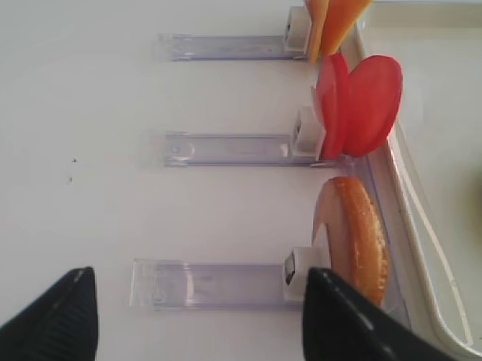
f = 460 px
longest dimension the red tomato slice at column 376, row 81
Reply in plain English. close to 7.5 centimetres
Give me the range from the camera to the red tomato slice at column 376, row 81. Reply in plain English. Roughly 34.7 centimetres.
